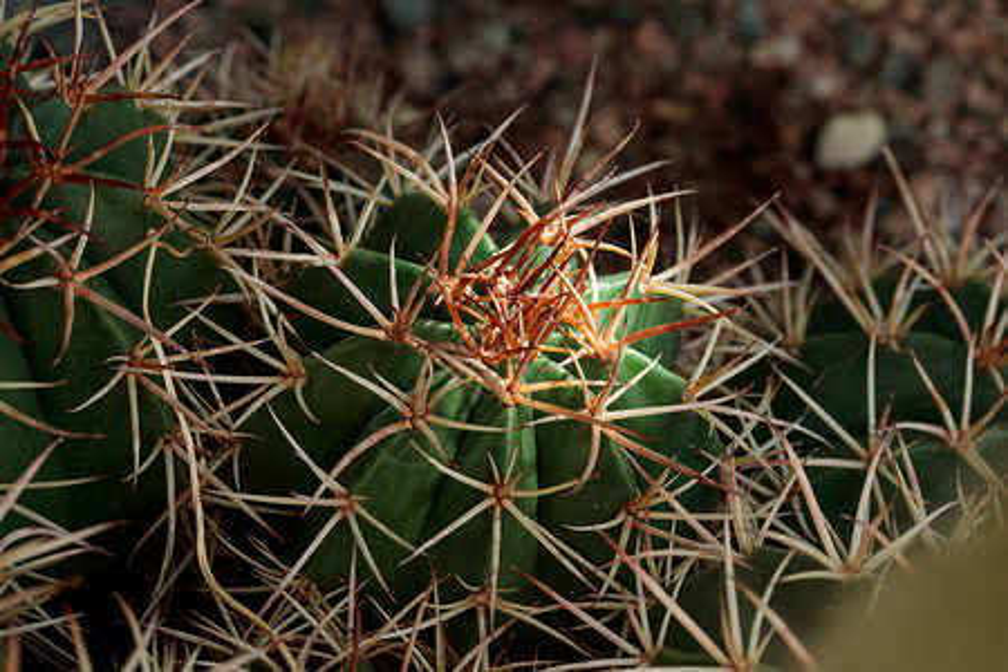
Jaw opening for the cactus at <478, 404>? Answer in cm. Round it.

10 cm

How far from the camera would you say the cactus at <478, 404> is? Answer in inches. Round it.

14 in

